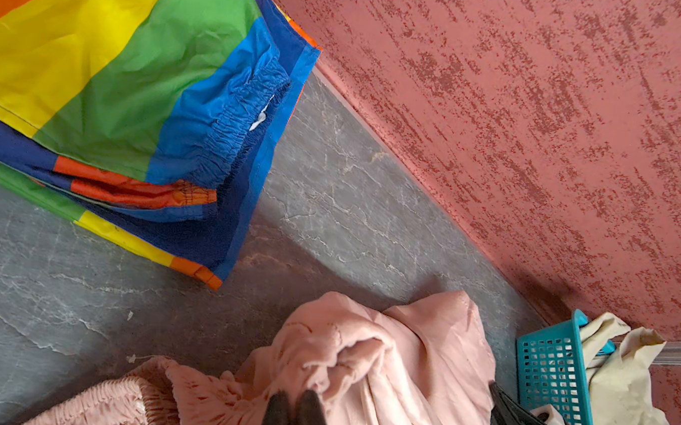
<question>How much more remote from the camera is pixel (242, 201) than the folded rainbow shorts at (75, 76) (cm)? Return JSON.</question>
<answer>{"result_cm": 10.0}</answer>
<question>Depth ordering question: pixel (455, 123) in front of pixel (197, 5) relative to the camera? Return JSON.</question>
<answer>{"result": false}</answer>
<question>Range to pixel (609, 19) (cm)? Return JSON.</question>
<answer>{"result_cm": 39.3}</answer>
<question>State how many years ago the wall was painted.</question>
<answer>I can't tell from the photo when the wall was painted.</answer>
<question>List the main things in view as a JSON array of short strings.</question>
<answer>["folded rainbow-coloured garment", "crumpled pink cloth", "turquoise plastic basket", "cream fabric", "grey marbled surface", "pinkish-red wall", "dark gripper tips"]</answer>
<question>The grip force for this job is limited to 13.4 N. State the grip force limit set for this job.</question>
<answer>13.4 N</answer>
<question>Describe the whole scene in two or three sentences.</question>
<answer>A folded rainbow-coloured garment lies at the upper left on a grey, marbled-looking surface, and a crumpled pink cloth with a gathered section is at the bottom. A turquoise plastic basket with cream fabric in or beside it is at the lower right. A mottled pinkish-red wall fills the upper right.</answer>
